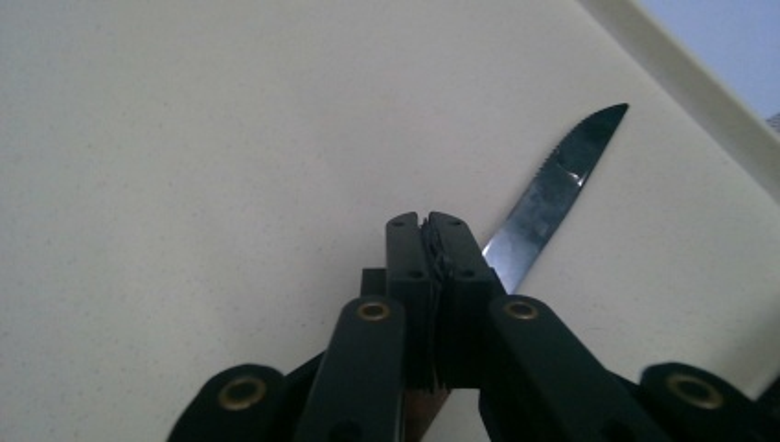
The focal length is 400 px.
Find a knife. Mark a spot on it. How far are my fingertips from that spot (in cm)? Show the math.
Where the fingertips would meet: at (420, 244), depth ≈ 11.2 cm
Knife: at (554, 192), depth ≈ 13.6 cm
Forward = object depth − fingertip depth = 13.6 − 11.2 = 2.4 cm
Right of the fingertips ≈ 4.8 cm
Down from the fingertips ≈ -1.6 cm
Straight-line distance = √(forward² + right² + down²) = √(2.4² + 4.8² + (-1.6)²) = 5.6 cm
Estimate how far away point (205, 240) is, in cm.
11.1
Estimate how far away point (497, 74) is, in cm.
15.4
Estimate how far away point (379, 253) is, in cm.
11.8
